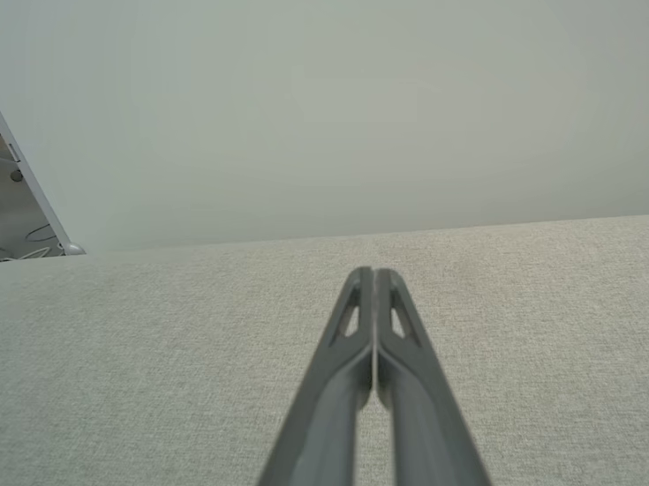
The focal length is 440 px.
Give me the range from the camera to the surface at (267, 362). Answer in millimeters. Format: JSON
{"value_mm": 308}
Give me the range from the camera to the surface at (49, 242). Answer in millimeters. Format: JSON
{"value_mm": 1673}
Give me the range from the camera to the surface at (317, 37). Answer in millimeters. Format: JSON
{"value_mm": 571}
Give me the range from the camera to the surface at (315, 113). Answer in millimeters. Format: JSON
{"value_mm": 625}
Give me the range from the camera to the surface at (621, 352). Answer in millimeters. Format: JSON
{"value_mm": 259}
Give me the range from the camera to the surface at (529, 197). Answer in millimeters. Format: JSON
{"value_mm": 597}
